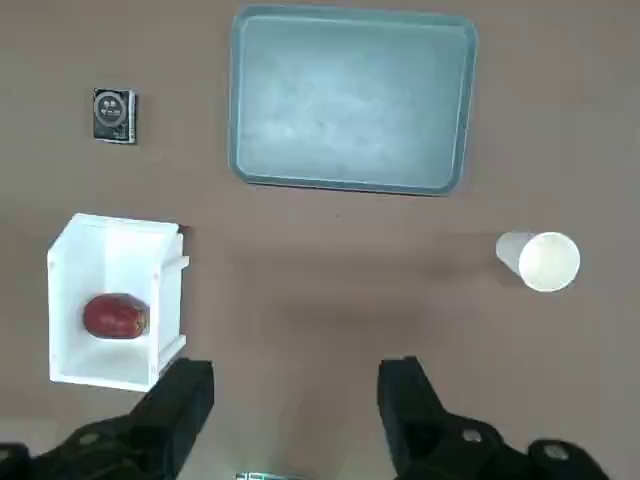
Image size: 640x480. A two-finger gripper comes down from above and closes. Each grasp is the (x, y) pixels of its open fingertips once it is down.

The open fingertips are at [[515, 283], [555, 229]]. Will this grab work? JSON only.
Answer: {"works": true}

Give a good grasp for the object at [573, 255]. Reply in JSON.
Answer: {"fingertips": [[522, 287], [552, 227]]}

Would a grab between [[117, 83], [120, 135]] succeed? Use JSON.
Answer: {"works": false, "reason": "finger_hits_object"}

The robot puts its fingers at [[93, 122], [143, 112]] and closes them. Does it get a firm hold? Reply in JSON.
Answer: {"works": true}

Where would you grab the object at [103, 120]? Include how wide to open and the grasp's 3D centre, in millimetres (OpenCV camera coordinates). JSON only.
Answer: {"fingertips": [[90, 124], [145, 114]], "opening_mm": 87, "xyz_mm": [-309, -188, 579]}

